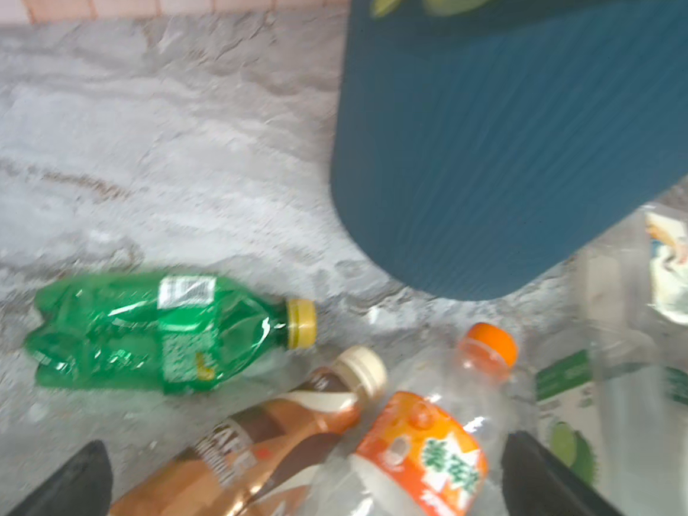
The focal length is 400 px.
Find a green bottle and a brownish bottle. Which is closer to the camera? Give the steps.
Green bottle: at (155, 332), depth: about 22.7 cm
Brownish bottle: at (242, 456), depth: about 18.2 cm
Depths: 18.2 < 22.7
Closer: brownish bottle
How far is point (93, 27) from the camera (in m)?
0.43
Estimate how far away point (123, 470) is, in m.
0.22
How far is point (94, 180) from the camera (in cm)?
32.2
